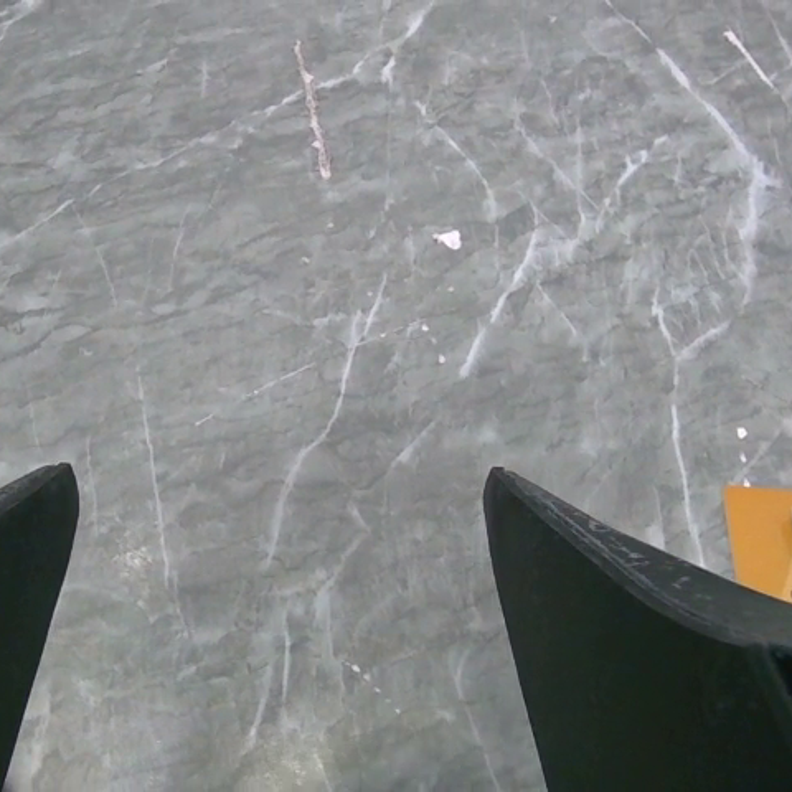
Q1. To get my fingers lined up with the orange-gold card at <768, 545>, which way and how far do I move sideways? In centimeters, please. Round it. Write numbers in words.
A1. Sixteen centimetres right

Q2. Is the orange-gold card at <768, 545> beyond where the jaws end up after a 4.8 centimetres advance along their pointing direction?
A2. No

